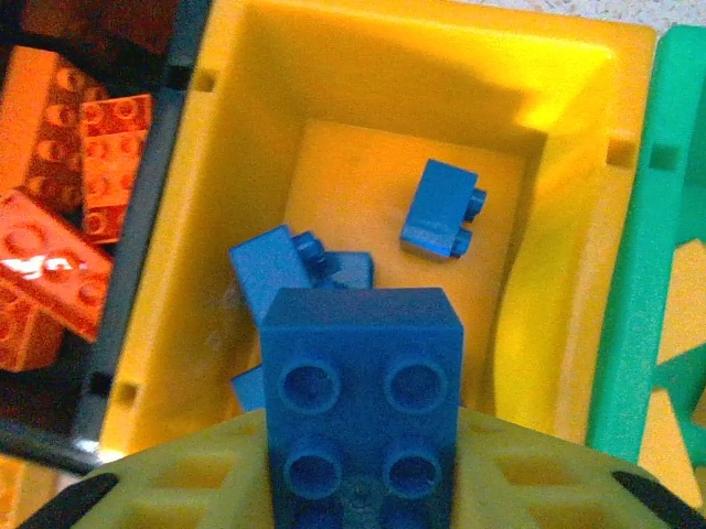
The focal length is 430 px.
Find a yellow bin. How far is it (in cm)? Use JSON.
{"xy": [322, 105], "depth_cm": 17.5}
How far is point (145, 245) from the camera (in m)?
0.119
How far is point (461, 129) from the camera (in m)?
0.168
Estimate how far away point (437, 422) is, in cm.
6.9
